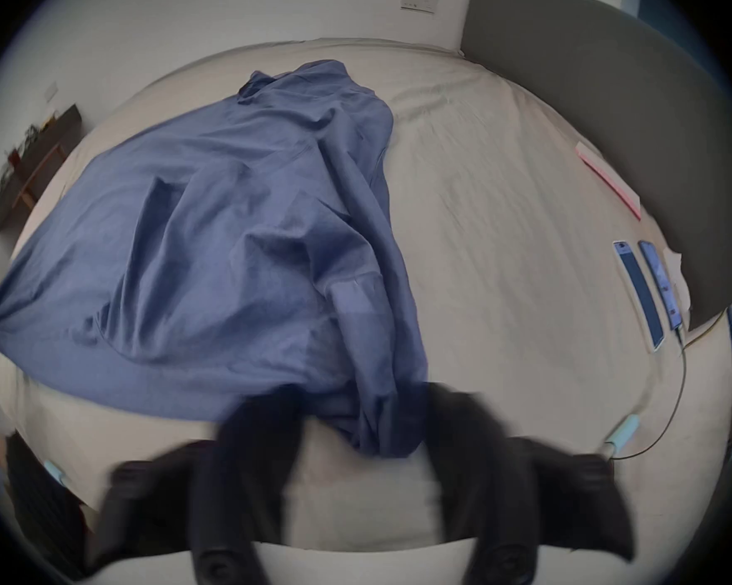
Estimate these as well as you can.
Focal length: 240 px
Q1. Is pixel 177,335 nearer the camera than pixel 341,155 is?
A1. yes

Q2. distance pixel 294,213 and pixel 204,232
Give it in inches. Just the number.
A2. 4.1

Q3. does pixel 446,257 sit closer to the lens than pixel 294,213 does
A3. yes

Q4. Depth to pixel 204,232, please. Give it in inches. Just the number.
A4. 8.3

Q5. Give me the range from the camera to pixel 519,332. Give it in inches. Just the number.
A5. 5.7

